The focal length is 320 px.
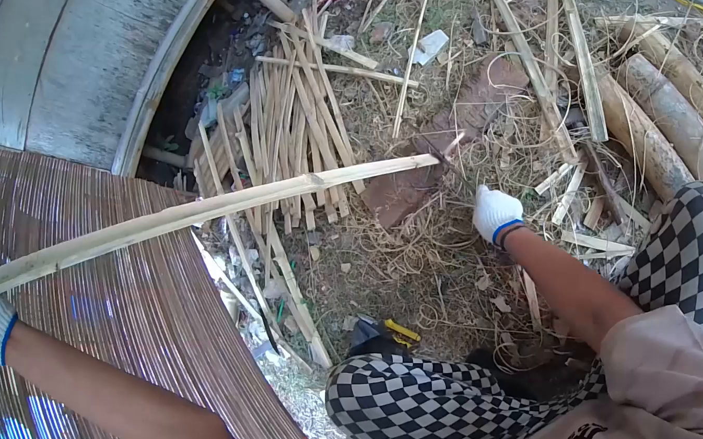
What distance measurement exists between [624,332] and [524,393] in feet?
1.571

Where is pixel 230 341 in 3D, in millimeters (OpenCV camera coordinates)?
(-393, 366, 893)

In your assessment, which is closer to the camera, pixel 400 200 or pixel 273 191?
pixel 273 191

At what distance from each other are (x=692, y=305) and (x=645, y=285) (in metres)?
0.071

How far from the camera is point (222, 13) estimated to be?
83.63 inches

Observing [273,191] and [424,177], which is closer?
[273,191]

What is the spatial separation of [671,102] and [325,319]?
1008 millimetres

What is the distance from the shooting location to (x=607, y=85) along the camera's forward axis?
0.451 metres

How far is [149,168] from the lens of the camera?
1405mm

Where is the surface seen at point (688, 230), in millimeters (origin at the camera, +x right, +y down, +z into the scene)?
(307, 12, 173)

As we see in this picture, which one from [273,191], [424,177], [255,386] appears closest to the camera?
[273,191]

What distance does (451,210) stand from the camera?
69.8cm

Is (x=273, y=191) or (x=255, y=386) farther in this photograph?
(x=255, y=386)

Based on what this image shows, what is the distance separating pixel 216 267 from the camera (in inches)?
46.47

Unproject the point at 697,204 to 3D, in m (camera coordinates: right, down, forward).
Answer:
(0.316, -0.014, 0.165)

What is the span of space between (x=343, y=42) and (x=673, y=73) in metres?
0.952

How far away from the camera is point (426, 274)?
725 mm

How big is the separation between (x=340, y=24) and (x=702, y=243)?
4.321 ft

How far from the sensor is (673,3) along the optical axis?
1.186 feet

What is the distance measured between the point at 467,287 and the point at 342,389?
0.398 m

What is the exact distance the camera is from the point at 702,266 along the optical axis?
0.157 m

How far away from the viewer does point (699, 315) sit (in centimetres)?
16.2

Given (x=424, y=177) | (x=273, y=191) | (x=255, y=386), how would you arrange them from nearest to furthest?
1. (x=273, y=191)
2. (x=424, y=177)
3. (x=255, y=386)
